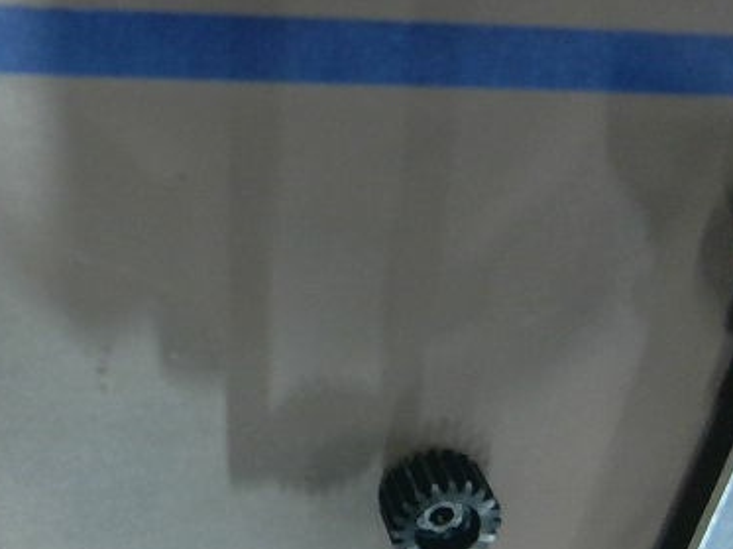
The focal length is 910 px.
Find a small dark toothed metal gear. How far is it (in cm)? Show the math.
Pixel: (439, 506)
Endpoints: (390, 532), (488, 486)
Apparent size = √((488 - 390)² + (532 - 486)²) = 108 px
Real size ≈ 2.0 cm
Depth = focal length × real size / apparent size = 910 × 2.0 / 108 = 16.9 cm
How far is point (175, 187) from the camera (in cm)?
14.7
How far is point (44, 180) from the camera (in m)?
0.144
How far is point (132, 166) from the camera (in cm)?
14.5
